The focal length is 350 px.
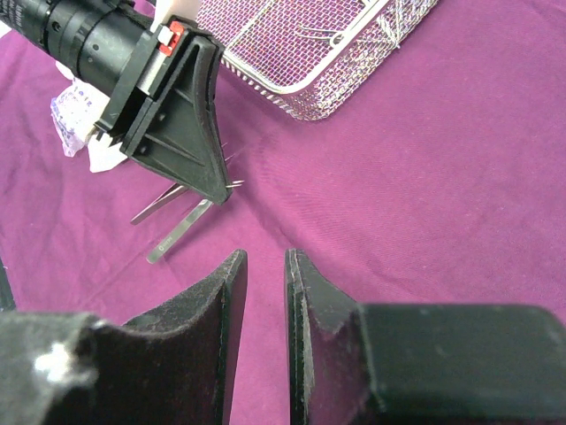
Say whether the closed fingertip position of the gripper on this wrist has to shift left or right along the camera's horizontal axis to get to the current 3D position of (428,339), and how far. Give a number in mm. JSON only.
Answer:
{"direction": "right", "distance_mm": 21}

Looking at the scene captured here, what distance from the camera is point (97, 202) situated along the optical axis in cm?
39.6

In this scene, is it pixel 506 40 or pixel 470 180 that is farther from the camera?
pixel 506 40

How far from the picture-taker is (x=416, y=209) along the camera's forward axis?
0.875 ft

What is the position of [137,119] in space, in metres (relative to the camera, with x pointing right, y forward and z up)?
(-0.101, 0.239, 0.066)

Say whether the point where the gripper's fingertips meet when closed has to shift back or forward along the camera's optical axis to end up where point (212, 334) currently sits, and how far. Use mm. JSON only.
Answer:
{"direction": "back", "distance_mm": 75}

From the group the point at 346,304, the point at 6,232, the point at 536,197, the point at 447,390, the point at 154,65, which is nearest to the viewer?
the point at 447,390

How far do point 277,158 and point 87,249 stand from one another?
237mm

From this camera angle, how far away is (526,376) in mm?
30

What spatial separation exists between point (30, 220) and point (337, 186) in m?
0.388

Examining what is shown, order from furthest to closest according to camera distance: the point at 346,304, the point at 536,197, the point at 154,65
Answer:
the point at 536,197
the point at 154,65
the point at 346,304

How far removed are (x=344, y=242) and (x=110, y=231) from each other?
257 millimetres

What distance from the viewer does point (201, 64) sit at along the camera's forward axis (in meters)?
0.225

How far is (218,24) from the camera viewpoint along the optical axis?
40.5 cm

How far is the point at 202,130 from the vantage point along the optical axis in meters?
0.254

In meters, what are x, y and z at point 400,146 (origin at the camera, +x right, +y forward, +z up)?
(0.096, 0.286, 0.057)

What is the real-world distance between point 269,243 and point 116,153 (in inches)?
8.97

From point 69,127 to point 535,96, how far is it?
47.9 centimetres

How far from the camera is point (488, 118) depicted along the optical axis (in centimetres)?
26.7

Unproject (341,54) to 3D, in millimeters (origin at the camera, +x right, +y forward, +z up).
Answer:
(43, 257, 120)

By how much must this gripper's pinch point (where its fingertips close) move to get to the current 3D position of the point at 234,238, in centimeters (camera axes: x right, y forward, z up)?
(-3.6, 16.8, -0.4)

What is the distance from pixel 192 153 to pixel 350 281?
0.156 meters

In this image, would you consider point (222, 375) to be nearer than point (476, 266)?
Yes

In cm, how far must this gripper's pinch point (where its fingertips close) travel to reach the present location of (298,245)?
14.3

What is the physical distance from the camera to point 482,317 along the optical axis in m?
0.033

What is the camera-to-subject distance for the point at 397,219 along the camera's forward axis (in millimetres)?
269
